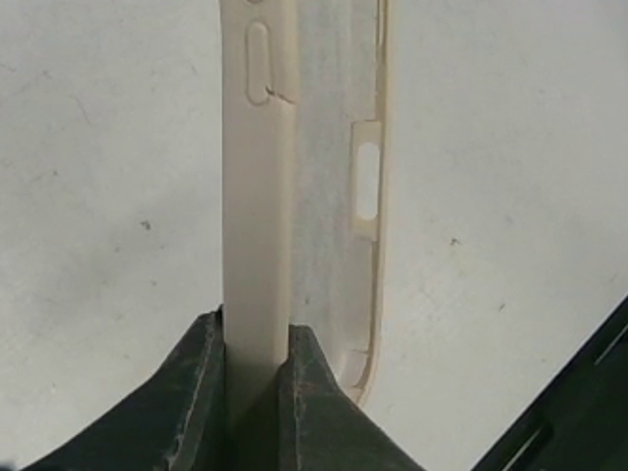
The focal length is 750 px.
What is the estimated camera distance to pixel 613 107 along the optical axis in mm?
548

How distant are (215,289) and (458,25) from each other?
25.1 centimetres

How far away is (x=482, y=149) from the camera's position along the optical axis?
489mm

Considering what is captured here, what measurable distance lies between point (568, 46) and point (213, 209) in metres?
0.30

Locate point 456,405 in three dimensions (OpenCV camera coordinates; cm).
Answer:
(8.3, 9.9, 43.5)

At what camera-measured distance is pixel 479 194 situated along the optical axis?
0.48 metres

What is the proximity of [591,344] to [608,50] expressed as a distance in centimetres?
22.2

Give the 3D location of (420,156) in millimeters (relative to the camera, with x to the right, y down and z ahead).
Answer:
(65, -49, 467)

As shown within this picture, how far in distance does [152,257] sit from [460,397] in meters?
0.20

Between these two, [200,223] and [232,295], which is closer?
[232,295]

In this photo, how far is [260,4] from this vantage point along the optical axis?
0.11 meters

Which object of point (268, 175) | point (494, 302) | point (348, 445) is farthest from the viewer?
point (494, 302)

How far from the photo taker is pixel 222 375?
0.11 meters

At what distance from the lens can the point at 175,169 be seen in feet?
1.31

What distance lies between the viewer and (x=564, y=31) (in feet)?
1.79

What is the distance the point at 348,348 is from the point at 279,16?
10.0cm

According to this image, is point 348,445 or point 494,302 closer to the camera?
point 348,445

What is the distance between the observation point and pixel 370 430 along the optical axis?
0.09 meters

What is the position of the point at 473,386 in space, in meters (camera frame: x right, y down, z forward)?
(0.094, 0.089, 0.443)

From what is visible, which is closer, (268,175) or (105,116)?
(268,175)

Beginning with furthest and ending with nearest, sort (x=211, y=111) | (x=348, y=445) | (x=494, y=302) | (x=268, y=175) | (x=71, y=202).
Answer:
(x=494, y=302) > (x=211, y=111) > (x=71, y=202) > (x=268, y=175) > (x=348, y=445)

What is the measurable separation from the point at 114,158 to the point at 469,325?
0.23m

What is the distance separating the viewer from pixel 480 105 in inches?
19.58
